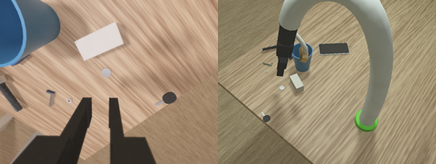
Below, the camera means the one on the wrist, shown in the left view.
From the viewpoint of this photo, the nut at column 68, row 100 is 27.3 centimetres away.
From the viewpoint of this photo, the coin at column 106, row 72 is 23.8 centimetres away.
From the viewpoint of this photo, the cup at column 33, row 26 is 12.4 centimetres away.
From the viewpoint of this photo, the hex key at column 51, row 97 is 26.5 centimetres away.
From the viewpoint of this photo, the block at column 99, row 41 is 17.8 centimetres away.
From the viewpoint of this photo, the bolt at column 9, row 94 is 25.5 centimetres away.
